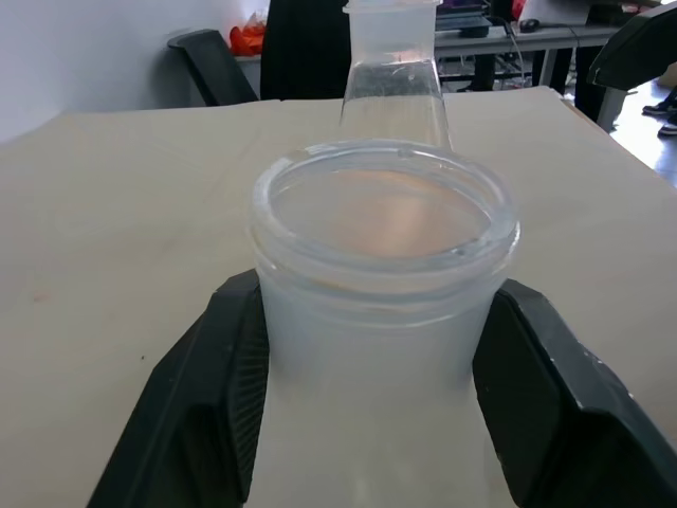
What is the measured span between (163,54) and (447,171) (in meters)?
0.99

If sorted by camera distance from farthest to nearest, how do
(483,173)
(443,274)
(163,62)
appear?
(163,62)
(483,173)
(443,274)

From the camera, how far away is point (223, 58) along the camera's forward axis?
956 mm

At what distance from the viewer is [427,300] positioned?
67mm

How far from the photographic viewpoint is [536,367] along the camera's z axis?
63 millimetres

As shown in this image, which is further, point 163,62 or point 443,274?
point 163,62

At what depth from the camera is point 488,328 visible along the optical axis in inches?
3.07

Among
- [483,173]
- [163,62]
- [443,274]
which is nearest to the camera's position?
[443,274]

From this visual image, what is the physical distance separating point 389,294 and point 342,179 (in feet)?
0.14

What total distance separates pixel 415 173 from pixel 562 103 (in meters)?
0.60

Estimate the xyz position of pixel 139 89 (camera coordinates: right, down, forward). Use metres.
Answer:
(-0.406, -0.340, 0.845)

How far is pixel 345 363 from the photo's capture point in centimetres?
7.5

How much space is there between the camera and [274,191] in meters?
0.09

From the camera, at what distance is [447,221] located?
0.09 metres

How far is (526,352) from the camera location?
65 mm

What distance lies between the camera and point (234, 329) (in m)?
0.07

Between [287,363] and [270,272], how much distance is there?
0.068ft

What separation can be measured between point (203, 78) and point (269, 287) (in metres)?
0.91

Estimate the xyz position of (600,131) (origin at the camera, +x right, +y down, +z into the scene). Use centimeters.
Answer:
(31.1, -14.7, 48.8)

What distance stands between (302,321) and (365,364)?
0.01 meters

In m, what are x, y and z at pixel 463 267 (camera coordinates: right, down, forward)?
(0.020, 0.002, 0.068)

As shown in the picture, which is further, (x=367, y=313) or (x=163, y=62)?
(x=163, y=62)
